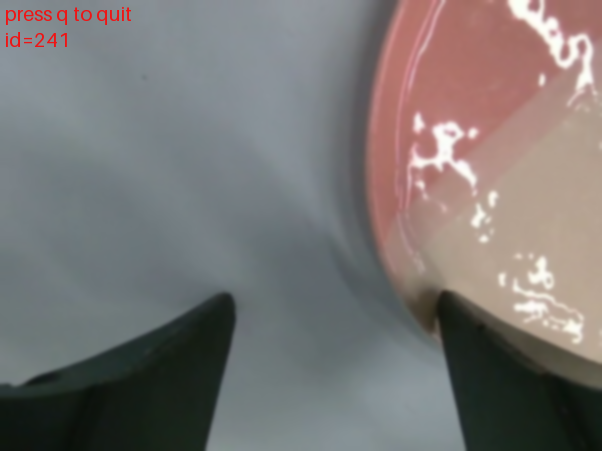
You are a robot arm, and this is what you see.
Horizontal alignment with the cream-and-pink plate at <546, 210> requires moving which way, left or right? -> right
